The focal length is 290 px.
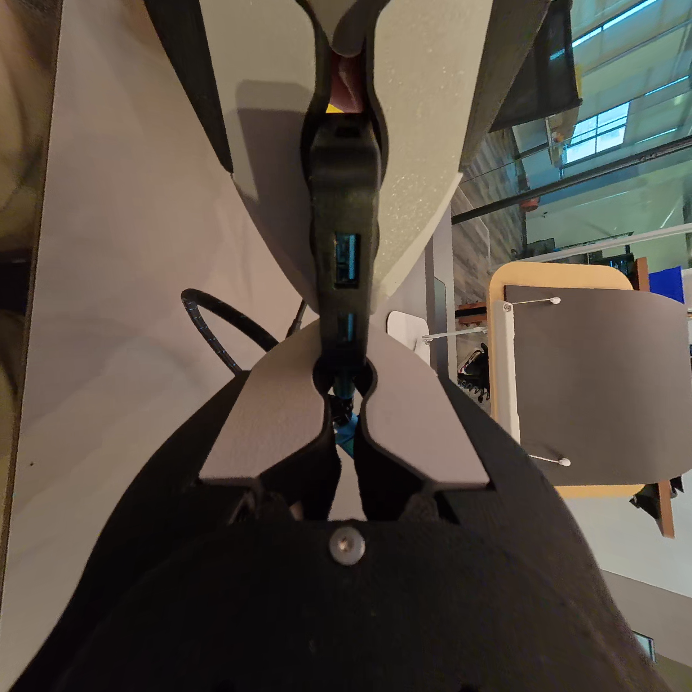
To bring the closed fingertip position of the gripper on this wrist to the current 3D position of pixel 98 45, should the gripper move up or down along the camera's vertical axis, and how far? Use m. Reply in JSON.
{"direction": "up", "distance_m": 0.205}

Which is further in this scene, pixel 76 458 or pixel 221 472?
pixel 76 458

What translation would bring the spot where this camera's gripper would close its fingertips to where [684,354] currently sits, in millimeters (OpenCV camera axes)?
(589, 24, 362)

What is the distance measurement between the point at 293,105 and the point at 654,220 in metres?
6.20

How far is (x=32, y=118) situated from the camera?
8.19 inches

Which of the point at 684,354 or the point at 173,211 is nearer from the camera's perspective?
the point at 173,211

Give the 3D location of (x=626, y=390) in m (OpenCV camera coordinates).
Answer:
(0.420, 0.067, 0.435)

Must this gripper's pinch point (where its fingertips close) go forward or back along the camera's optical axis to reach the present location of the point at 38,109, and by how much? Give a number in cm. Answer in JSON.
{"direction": "forward", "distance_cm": 6.7}

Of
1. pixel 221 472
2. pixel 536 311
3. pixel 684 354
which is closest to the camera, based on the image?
pixel 221 472

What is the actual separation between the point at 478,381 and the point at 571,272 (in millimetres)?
1598

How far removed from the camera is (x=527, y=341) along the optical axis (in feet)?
1.38

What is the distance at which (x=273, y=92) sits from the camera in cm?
7.4

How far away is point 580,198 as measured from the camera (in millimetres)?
4813

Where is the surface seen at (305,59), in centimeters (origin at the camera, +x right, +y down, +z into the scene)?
(-1.0, -7.0, 7.1)

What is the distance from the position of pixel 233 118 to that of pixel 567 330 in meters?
0.51

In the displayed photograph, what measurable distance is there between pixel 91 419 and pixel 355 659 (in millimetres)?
230

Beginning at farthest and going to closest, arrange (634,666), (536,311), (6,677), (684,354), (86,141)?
(684,354) → (536,311) → (86,141) → (6,677) → (634,666)

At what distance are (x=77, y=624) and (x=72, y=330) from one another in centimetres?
20.6

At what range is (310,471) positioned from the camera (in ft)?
0.23

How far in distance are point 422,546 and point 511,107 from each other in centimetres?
139.8

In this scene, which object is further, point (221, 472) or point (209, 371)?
point (209, 371)

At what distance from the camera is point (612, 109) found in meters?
4.47

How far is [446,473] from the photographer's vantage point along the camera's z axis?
65mm

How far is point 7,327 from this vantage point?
216mm

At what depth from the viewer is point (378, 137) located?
0.269 ft

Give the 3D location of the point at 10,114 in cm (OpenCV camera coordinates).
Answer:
(-22.7, -15.7, 19.6)

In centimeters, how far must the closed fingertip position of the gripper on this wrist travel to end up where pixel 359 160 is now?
9.2
